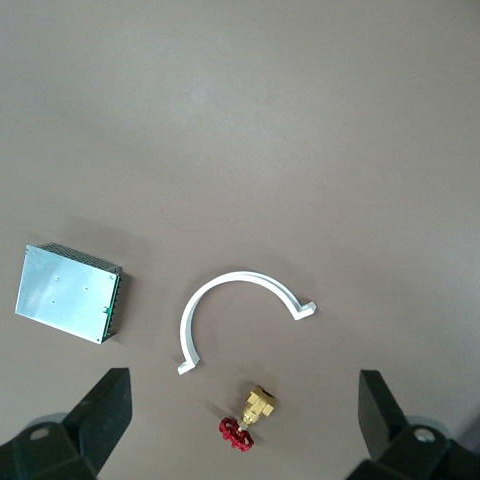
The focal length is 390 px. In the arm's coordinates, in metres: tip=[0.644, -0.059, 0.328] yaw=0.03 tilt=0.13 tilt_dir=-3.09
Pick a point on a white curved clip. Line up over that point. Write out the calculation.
White curved clip: at (298, 310)
Spot straight below the gripper: (294, 268)
Error right in the image: about 0.006 m
Error up in the image: about -0.049 m
Image right, in the arm's axes = (cos(yaw), sin(yaw)) = (cos(0.03), sin(0.03)) = (1.000, 0.030)
Image up, in the arm's axes = (-sin(yaw), cos(yaw)) = (-0.030, 1.000)
Move = error right * image right + error up * image up = 0.006 * (1.000, 0.030) + (-0.049) * (-0.030, 1.000) = (0.007, -0.049) m
New position = tip + move = (0.644, -0.059) + (0.007, -0.049) = (0.651, -0.108) m
Length of the move = sqrt(0.007^2 + (-0.049)^2) = 0.049 m
Lined up already (within 0.02 m)? 0.049 >= 0.02, so no
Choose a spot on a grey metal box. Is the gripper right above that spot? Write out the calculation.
Grey metal box: at (69, 287)
Spot straight below the gripper: (294, 268)
Error right in the image: about -0.291 m
Error up in the image: about -0.019 m
Image right, in the arm's axes = (cos(yaw), sin(yaw)) = (cos(0.03), sin(0.03)) = (1.000, 0.030)
Image up, in the arm's axes = (-sin(yaw), cos(yaw)) = (-0.030, 1.000)
Move = error right * image right + error up * image up = -0.291 * (1.000, 0.030) + (-0.019) * (-0.030, 1.000) = (-0.290, -0.028) m
New position = tip + move = (0.644, -0.059) + (-0.290, -0.028) = (0.354, -0.087) m
Length of the move = sqrt((-0.290)^2 + (-0.028)^2) = 0.291 m
Lined up (within 0.02 m)? 0.291 >= 0.02, so no
